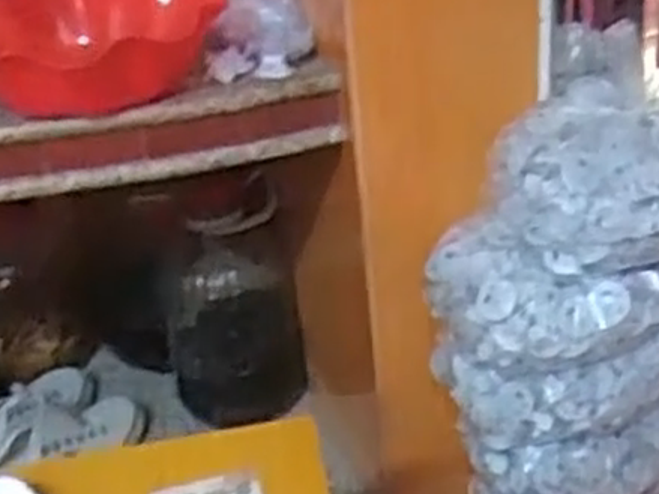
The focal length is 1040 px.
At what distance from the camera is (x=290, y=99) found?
0.880 m

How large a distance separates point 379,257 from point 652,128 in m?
0.396

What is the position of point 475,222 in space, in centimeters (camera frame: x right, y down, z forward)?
(12.1, -2.0, 86.0)

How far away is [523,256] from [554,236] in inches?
1.48

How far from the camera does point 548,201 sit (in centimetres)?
77.9

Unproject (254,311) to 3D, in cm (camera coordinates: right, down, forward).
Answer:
(-9.2, 8.1, 133.9)

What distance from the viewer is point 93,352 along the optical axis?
1.444 m

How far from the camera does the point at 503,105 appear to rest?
1.158m

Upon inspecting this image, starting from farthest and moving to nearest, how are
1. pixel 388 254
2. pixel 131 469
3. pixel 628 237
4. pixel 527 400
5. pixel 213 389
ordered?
1. pixel 213 389
2. pixel 388 254
3. pixel 527 400
4. pixel 628 237
5. pixel 131 469

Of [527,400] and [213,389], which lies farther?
[213,389]

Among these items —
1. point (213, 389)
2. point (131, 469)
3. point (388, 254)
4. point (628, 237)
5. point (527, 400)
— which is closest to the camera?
point (131, 469)

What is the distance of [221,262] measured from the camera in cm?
133.4

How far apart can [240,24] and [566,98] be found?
291 mm

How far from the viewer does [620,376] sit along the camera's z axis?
821mm

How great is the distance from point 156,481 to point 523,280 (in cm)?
34.5

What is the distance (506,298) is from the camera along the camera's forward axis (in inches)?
31.31

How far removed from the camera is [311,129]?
2.950 feet

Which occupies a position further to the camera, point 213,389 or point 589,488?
point 213,389

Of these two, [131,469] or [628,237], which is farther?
[628,237]

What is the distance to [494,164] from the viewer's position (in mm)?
811

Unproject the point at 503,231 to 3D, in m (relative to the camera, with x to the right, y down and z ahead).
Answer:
(0.143, -0.012, 0.847)

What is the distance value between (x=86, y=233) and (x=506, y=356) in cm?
65.9

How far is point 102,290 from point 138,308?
5.2cm
